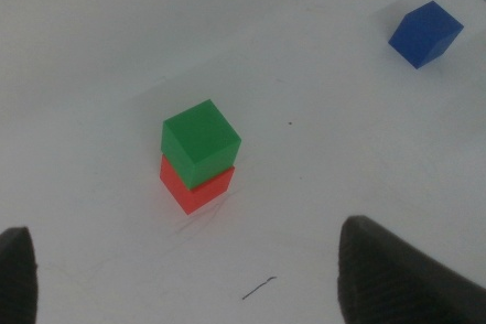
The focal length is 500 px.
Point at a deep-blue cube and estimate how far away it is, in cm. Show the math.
Pixel: (429, 29)
Edge pixels: (405, 15), (444, 51)
Size in pixels = √((444 - 405)² + (51 - 15)²) = 53 px
Real size ≈ 6.3 cm
Depth = focal length · real size / size in pixels = 500 · 6.3 / 53 = 59.4 cm
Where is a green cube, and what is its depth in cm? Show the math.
Pixel: (201, 142)
Edge pixels: (170, 163), (227, 123)
Size in pixels = √((227 - 170)² + (163 - 123)²) = 70 px
Real size ≈ 6.4 cm
Depth = focal length · real size / size in pixels = 500 · 6.4 / 70 = 45.7 cm
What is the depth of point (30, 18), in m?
0.640
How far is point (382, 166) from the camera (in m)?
0.536
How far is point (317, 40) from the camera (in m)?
0.633
